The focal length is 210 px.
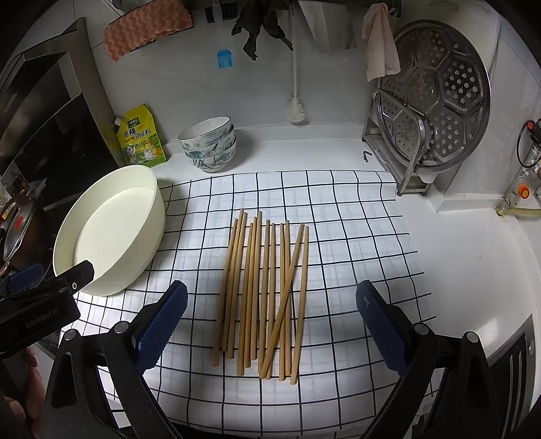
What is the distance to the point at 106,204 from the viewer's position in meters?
0.393

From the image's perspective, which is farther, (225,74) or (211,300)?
(225,74)

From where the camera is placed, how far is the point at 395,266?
28.1 cm

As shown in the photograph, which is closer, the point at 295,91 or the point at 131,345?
the point at 131,345

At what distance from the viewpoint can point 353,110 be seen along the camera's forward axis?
45.6 centimetres

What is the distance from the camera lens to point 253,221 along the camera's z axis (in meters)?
0.358

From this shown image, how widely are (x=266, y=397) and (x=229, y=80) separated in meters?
0.579

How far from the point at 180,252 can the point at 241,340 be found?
0.583 feet

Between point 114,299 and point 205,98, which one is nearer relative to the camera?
point 114,299

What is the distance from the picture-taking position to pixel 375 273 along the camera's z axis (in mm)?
279

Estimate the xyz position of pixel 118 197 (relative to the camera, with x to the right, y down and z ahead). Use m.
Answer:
(-0.361, -0.058, 0.403)

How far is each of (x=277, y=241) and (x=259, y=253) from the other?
35mm

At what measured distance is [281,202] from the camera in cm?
37.8

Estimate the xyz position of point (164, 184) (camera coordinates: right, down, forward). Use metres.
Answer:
(-0.238, -0.080, 0.429)

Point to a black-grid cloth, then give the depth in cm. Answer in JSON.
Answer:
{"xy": [339, 208], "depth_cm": 36.0}

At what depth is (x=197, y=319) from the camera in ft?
0.844

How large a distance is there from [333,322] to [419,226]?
0.245 m

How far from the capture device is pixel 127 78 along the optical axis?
338 mm
